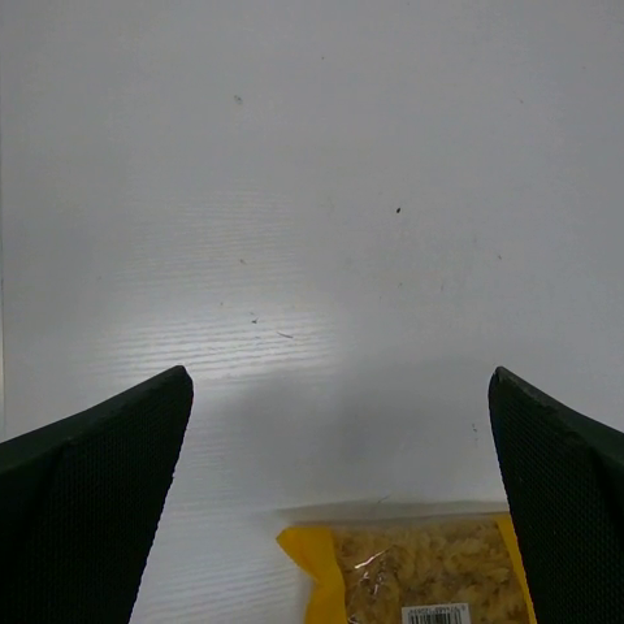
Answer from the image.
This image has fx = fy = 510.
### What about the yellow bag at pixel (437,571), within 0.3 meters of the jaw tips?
Yes.

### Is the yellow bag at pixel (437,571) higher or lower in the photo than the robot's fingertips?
Lower.

